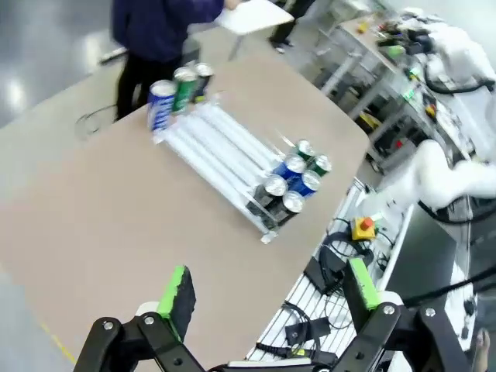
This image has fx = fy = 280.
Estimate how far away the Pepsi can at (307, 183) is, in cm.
63.3
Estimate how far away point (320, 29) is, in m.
3.81
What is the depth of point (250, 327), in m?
0.56
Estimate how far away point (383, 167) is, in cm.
260.1
